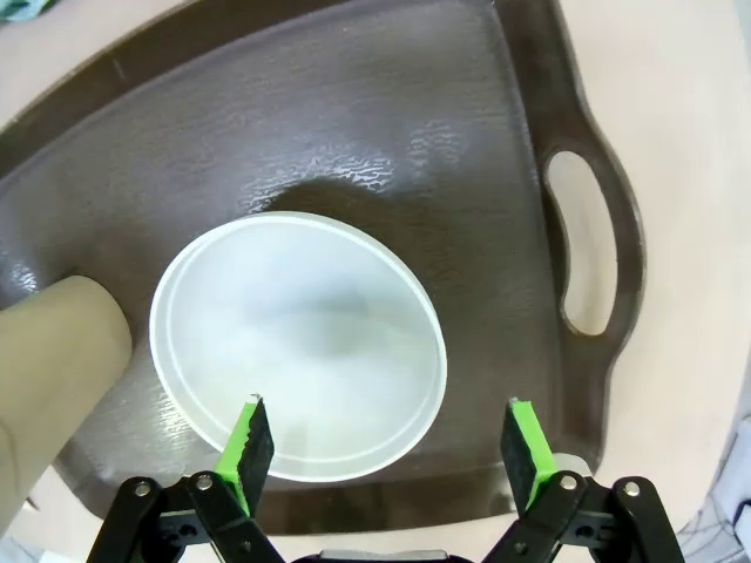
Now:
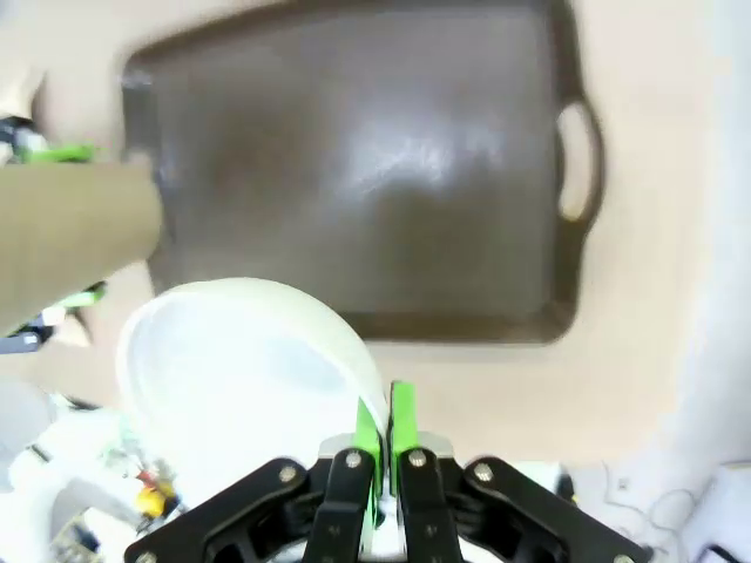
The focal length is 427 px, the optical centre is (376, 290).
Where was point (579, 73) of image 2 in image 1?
[576, 87]
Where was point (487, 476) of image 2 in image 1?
on the gripper
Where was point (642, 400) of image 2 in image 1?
[685, 486]
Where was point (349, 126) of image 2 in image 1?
hidden
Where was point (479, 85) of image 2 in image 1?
[397, 141]
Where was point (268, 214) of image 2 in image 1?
[144, 388]
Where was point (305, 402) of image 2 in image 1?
out of view
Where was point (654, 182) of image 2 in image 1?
[698, 235]
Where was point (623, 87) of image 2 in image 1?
[642, 92]
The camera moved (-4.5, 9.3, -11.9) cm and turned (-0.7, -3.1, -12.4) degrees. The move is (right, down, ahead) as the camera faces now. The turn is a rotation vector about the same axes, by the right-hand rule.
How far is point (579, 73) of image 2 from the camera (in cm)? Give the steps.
Match in image 1: (576, 87)
Lens distortion: too large to triangulate
Depth ≈ 24.6 cm
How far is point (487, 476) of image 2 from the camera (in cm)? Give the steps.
Match in image 1: it moves with the camera, so can't triangulate
Depth ≈ 9.8 cm
